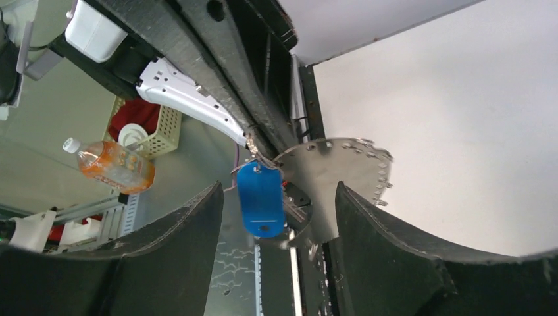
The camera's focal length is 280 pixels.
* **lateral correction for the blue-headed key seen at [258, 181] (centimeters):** left: 0.9
